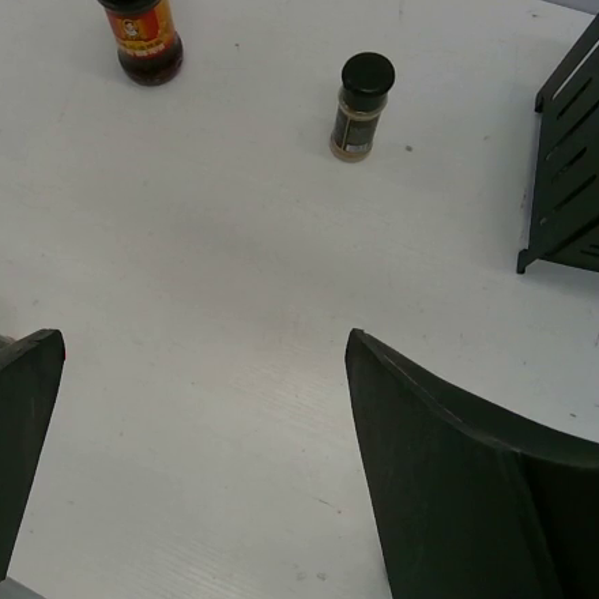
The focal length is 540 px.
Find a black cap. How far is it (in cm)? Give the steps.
Location: (368, 72)
Edge pixels: (368, 52), (368, 110)
Size in the image = 110 - 52 = 58 px
True size ~ 4.4 cm
Depth = focal length * true size / size in the image = 540 * 4.4 / 58 = 41.0 cm
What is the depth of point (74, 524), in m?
0.42
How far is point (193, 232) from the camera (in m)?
0.49
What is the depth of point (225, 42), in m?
0.56
